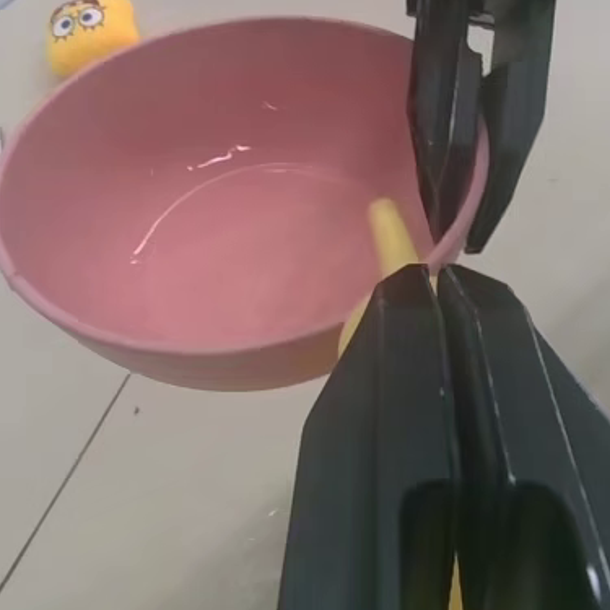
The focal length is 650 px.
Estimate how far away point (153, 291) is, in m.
0.186
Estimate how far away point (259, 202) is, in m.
0.206
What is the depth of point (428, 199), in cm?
16.2
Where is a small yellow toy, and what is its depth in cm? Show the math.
Position in the image: (91, 26)
Edges: (46, 50), (132, 7)
Span in the image = √((132 - 46)² + (50 - 7)²) = 96 px
Actual span ≈ 7.9 cm
Depth = focal length · actual span / span in the image = 650 · 7.9 / 96 = 53.5 cm
